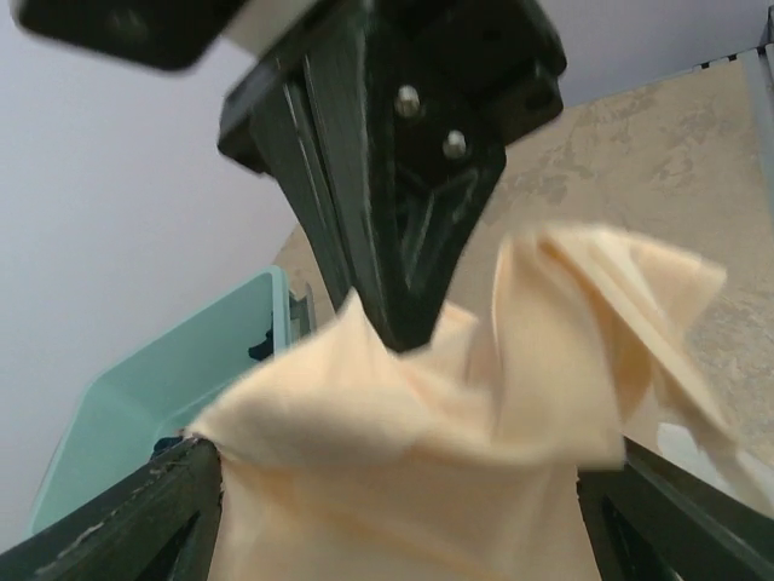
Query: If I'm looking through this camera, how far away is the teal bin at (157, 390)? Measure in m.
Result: Its depth is about 0.583 meters.
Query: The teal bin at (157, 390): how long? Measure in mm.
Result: My estimate is 304 millimeters.
